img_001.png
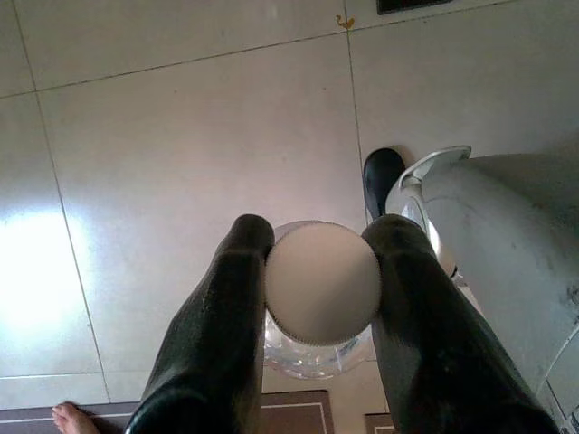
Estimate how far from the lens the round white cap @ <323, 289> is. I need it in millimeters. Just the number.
80
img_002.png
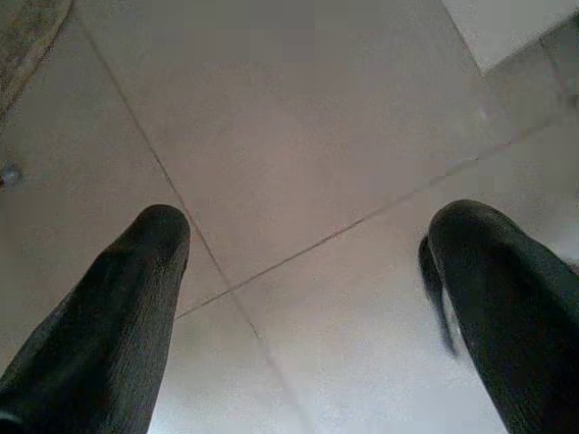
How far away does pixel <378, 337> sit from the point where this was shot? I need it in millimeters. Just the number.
650
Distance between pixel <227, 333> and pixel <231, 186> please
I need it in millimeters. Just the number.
244
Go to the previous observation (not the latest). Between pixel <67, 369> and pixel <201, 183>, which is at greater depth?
pixel <67, 369>
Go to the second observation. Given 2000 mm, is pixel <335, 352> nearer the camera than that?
Yes
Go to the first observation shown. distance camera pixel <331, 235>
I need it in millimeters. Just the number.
88
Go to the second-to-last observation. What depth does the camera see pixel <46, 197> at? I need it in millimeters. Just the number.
714
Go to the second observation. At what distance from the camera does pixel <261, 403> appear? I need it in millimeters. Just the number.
687
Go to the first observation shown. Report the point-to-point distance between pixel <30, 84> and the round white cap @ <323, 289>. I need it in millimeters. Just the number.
818
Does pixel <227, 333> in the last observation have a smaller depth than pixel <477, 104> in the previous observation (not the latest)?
No
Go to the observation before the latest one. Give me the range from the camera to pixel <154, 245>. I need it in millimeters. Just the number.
703
